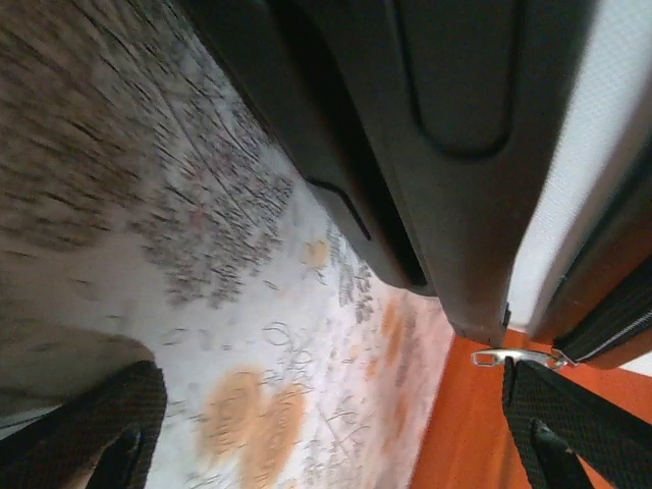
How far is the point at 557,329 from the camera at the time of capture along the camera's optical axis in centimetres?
16.6

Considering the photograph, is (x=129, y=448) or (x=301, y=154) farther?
(x=301, y=154)

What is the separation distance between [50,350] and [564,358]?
0.192 m

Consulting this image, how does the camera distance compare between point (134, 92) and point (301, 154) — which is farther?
point (301, 154)

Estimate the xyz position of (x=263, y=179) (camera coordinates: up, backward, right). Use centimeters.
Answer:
(2.0, -12.2, -1.9)

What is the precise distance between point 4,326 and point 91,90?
43 millimetres

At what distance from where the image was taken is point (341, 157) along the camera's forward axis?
0.317 ft

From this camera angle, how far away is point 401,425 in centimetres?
41.7

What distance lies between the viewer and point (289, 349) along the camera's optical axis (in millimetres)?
158

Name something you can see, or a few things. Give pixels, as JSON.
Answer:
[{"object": "luggage", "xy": [448, 153]}]

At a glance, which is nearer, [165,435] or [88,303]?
[88,303]

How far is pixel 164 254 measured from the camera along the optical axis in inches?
3.67

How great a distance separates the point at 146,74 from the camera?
0.262 ft

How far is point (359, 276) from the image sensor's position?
8.43 inches

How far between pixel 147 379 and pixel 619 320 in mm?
135

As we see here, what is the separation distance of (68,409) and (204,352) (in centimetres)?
4.5

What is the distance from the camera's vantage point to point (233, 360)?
0.126m

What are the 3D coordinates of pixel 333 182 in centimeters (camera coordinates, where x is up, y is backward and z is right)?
(1.7, -11.1, 0.2)
